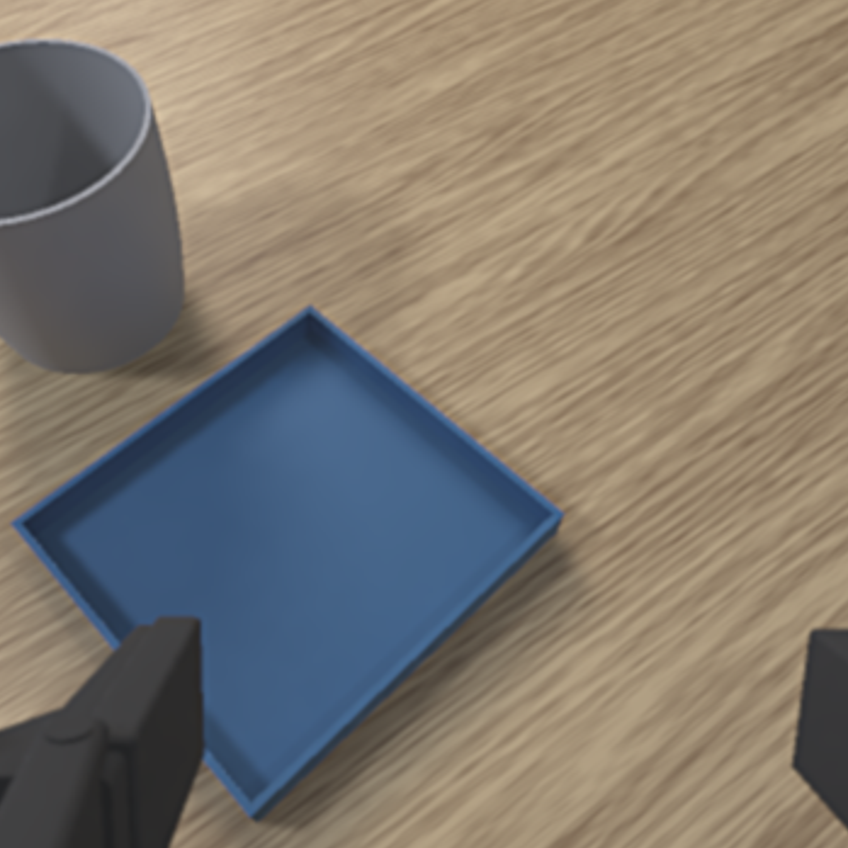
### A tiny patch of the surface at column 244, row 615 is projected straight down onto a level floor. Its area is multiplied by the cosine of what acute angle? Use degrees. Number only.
0

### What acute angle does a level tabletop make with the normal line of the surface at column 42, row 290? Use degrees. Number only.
3

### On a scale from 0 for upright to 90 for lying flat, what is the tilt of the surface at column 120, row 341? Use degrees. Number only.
10

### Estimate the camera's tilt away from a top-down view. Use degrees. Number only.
33

